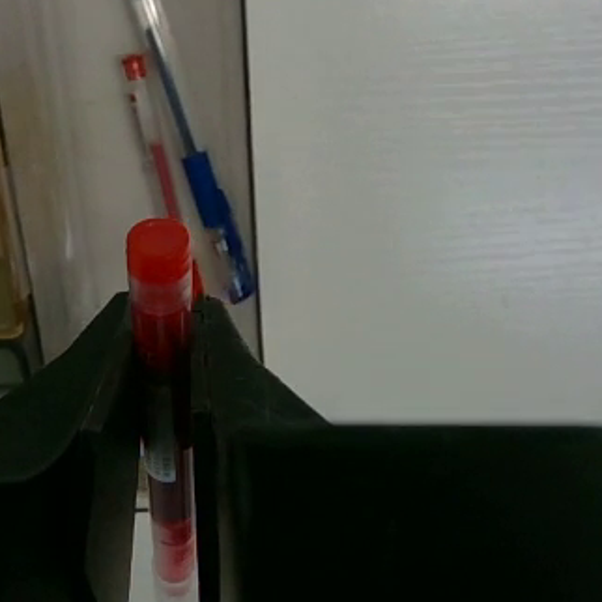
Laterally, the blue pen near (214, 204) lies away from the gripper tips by 0.014 m right.
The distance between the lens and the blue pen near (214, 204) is 0.282 m.
